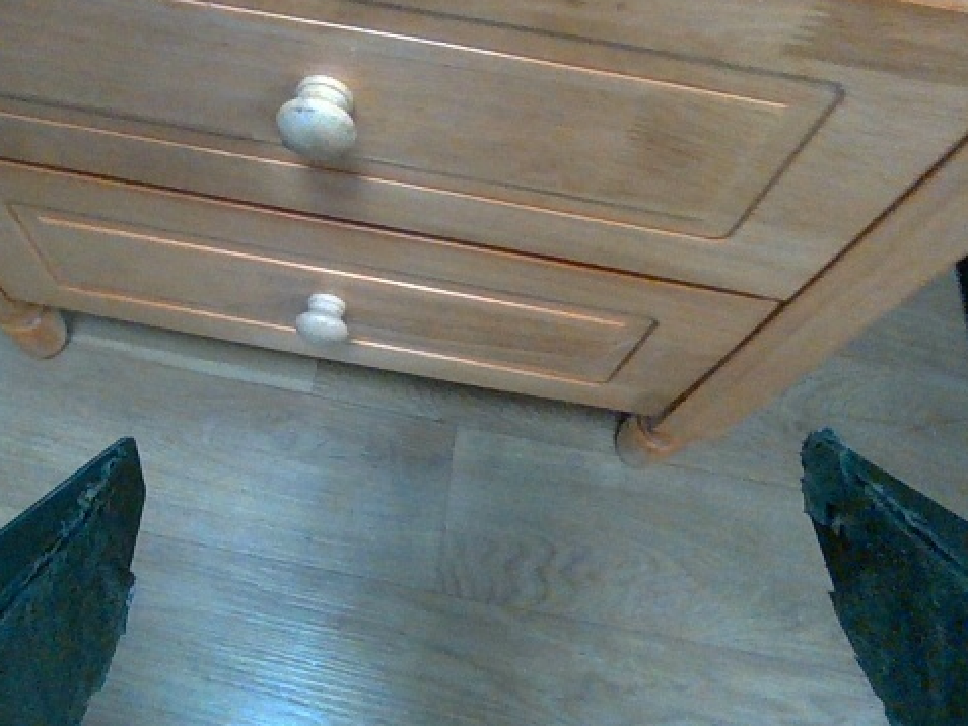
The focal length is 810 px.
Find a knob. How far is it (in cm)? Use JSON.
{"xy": [315, 122], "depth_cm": 24.2}
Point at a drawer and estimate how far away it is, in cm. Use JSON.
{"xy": [179, 260], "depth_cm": 37.9}
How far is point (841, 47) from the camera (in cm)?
20.6
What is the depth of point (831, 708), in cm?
48.7
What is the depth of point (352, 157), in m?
0.284
